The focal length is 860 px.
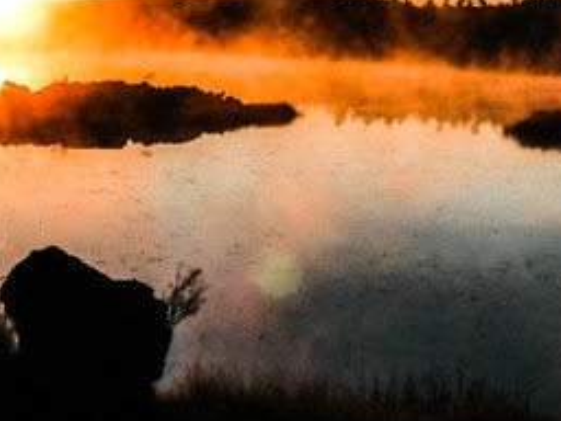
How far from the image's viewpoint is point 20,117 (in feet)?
140

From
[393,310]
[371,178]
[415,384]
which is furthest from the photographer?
[371,178]

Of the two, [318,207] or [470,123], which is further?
[470,123]

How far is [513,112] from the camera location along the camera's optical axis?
58334 mm

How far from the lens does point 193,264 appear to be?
1982 cm

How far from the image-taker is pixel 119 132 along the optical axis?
141 ft

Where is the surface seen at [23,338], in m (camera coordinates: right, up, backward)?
(-2.91, -1.47, -9.59)

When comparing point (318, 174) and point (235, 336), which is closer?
point (235, 336)

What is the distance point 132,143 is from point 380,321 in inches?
1029

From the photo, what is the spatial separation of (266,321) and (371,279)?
13.7 ft

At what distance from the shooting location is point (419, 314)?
57.2 ft

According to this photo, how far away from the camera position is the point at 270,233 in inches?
912

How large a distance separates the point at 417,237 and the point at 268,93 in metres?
46.8

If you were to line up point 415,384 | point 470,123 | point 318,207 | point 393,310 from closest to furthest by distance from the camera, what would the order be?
point 415,384 < point 393,310 < point 318,207 < point 470,123

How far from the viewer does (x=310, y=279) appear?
756 inches

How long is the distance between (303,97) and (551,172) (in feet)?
115

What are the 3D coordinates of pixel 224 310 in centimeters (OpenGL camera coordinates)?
(-108, -190, -1667)

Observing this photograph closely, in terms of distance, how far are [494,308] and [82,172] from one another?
59.5 feet

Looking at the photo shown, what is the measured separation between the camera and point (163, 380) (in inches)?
507

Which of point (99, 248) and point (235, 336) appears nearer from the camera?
point (235, 336)

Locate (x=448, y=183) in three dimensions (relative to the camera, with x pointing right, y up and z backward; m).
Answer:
(6.00, 1.04, -32.70)

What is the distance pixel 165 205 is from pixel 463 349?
12.7 metres

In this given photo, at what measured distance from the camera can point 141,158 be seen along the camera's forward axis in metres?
35.8
